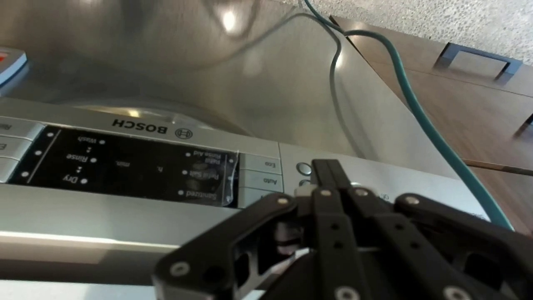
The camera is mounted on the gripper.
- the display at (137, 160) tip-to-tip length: 10.6 cm
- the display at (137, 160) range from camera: 18.7 cm
